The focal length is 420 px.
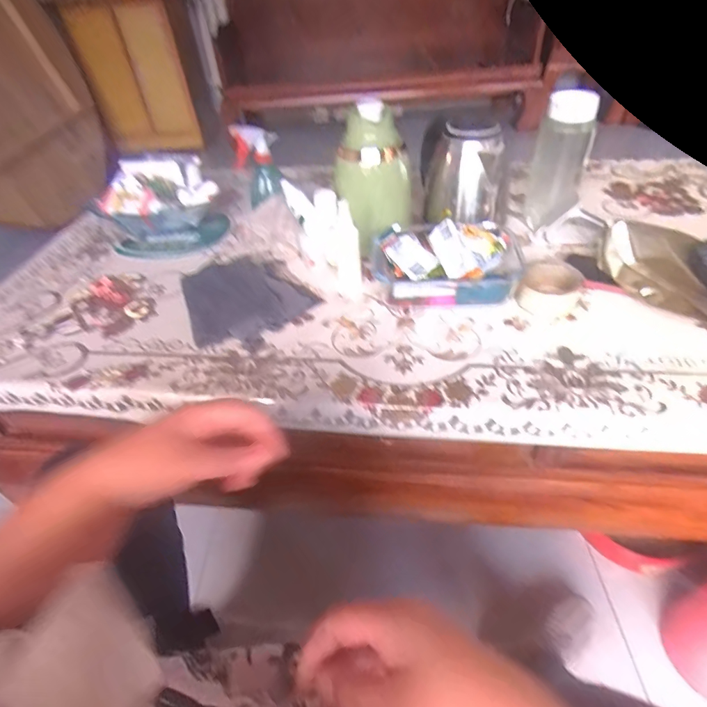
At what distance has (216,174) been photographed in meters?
1.079

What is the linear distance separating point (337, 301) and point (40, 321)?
47.6 centimetres

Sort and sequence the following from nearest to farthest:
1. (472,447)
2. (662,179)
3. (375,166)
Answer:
(472,447) < (375,166) < (662,179)

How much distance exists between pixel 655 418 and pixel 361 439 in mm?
353

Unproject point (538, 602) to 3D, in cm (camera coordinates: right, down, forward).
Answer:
(34.3, 45.9, 77.8)

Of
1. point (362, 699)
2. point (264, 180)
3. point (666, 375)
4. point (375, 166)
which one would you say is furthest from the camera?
point (264, 180)

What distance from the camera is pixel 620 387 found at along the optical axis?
501mm

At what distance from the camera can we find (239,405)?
33.6 cm

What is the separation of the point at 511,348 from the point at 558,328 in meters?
0.086

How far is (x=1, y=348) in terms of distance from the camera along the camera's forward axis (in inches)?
25.17

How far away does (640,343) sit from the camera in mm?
551

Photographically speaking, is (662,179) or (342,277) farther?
(662,179)

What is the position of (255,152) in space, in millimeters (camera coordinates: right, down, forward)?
(-180, -367, 775)

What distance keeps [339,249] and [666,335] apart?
0.469 meters

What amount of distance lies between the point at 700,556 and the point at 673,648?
0.168 metres

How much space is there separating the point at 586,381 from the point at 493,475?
0.203m

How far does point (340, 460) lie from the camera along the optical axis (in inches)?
24.79

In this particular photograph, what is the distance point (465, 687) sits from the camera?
0.214 metres

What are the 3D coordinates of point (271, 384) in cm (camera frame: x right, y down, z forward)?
(-10.5, 3.9, 54.4)

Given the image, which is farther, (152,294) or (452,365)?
(152,294)

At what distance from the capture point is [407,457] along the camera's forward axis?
617 mm

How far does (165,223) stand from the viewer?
815 millimetres

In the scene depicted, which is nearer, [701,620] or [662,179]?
[701,620]
